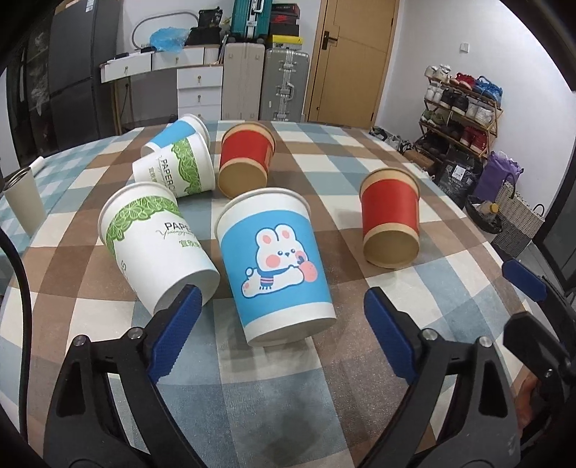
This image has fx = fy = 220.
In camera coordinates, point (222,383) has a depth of eleven centimetres.
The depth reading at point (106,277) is fifteen centimetres.
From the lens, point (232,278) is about thirteen centimetres away.
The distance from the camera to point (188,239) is thirteen centimetres.
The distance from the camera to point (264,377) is twelve centimetres.
